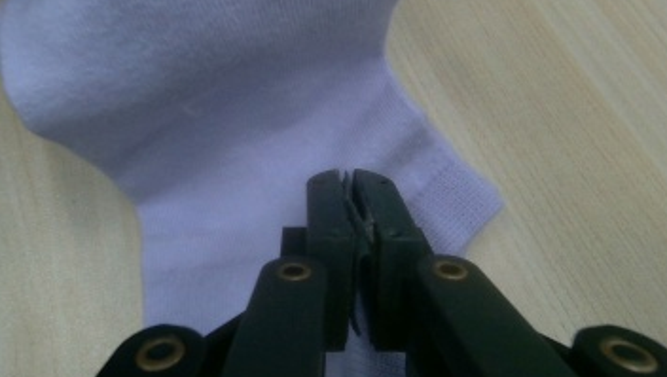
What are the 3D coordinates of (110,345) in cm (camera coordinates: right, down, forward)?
(-5.8, 4.1, 10.4)

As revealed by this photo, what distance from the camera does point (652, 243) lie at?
0.118 metres

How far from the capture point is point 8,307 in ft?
0.347

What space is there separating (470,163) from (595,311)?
1.95 inches

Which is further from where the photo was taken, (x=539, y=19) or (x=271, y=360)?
(x=539, y=19)

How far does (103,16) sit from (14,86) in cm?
2.4

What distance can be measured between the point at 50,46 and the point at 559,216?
0.133m

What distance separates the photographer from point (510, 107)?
0.428 feet

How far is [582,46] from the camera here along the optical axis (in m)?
0.139

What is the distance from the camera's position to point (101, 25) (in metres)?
0.079

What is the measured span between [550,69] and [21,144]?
16.9 cm

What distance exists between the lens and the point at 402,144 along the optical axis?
0.363 ft

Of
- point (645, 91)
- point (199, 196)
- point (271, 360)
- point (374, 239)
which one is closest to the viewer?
point (271, 360)

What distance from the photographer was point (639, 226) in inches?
4.70

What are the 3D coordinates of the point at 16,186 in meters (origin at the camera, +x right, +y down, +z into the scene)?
(-0.095, -0.001, 0.117)

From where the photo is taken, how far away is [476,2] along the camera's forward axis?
0.471 feet

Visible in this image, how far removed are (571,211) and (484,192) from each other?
0.025 meters

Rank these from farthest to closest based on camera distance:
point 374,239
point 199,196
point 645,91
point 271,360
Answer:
1. point 645,91
2. point 199,196
3. point 374,239
4. point 271,360

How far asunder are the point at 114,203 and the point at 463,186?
101mm

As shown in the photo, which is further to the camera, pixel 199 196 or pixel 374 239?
pixel 199 196

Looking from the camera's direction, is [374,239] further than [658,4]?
No

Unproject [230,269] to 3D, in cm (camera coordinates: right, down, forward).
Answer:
(-2.5, 2.0, 9.9)

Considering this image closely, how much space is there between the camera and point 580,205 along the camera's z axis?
0.397ft
